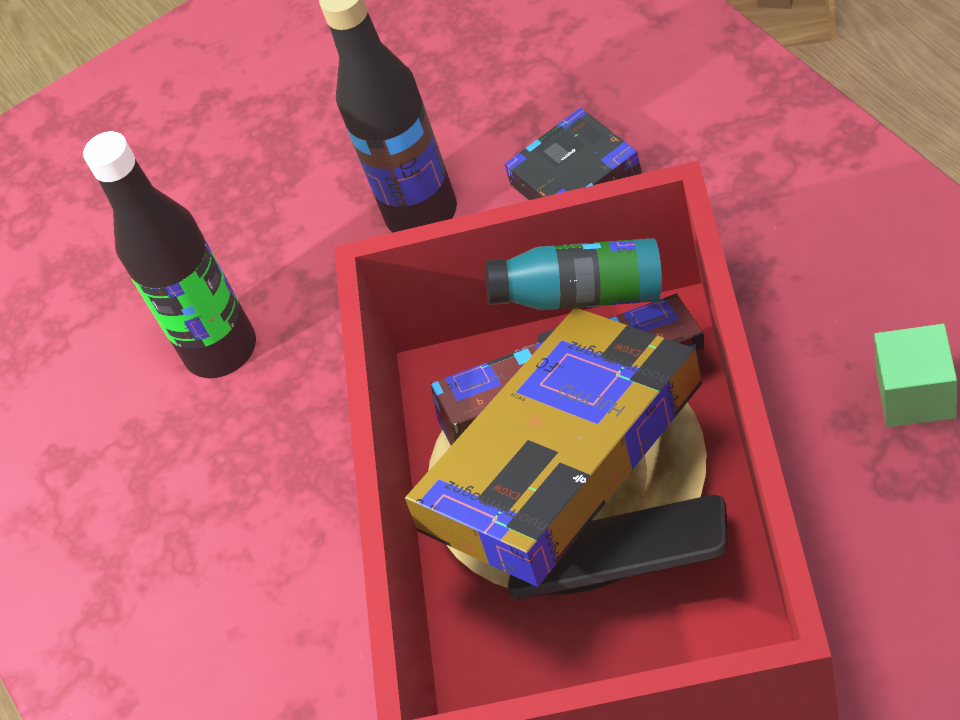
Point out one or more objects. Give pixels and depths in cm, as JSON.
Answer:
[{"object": "bottle", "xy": [577, 275], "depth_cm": 114.7}, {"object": "phone", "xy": [637, 545], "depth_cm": 111.6}]

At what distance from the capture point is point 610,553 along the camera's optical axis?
111.8 cm

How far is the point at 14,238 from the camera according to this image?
1464mm

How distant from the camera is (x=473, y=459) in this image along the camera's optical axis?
3.585 feet

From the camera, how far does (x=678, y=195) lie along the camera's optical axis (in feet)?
3.936

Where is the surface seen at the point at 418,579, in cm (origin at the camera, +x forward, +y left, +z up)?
(117.0, 4.1, -14.7)

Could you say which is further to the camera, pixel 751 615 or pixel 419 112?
pixel 419 112

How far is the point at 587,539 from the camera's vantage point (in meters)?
1.143

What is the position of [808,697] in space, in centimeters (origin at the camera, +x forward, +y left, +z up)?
(100.7, -19.0, -19.5)

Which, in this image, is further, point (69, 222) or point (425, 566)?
point (69, 222)

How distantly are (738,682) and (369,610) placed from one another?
0.736 feet

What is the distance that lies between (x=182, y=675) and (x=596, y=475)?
333mm

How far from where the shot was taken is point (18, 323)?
140.8cm

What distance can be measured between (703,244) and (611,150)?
21.3cm

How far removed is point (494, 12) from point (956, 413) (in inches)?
22.06

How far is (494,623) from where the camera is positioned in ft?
3.794

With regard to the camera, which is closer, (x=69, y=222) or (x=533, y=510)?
(x=533, y=510)

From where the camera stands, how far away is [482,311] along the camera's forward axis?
4.187 ft
